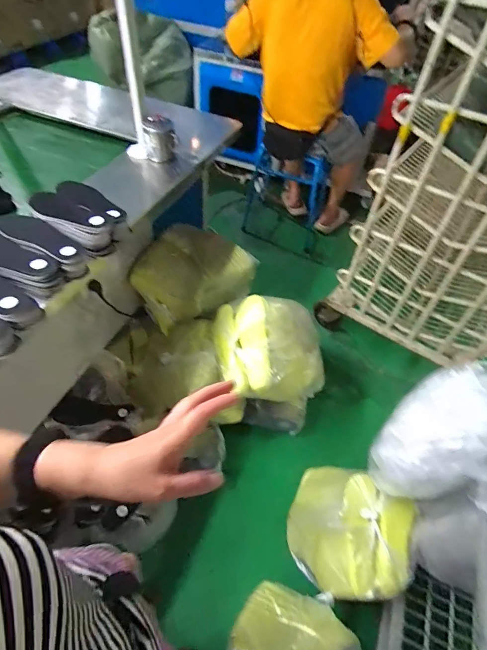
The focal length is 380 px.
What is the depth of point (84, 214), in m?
0.847
